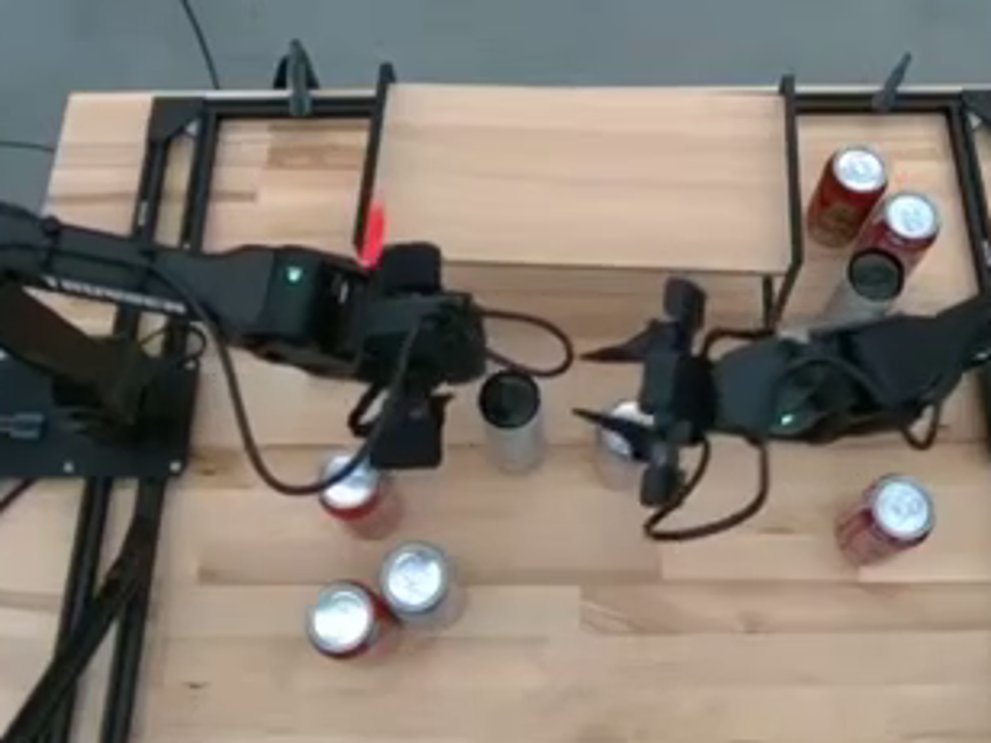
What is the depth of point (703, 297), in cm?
83.5
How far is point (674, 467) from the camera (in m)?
0.787
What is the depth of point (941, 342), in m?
0.724
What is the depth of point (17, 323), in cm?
78.2
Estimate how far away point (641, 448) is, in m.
0.809
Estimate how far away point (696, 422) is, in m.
0.750
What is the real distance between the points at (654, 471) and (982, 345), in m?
0.255
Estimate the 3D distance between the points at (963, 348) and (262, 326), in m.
0.479
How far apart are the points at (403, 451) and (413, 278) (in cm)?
14.2
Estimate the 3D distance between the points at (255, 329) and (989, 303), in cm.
49.8
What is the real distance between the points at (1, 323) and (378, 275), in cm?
28.3
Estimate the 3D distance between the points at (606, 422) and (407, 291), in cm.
20.1
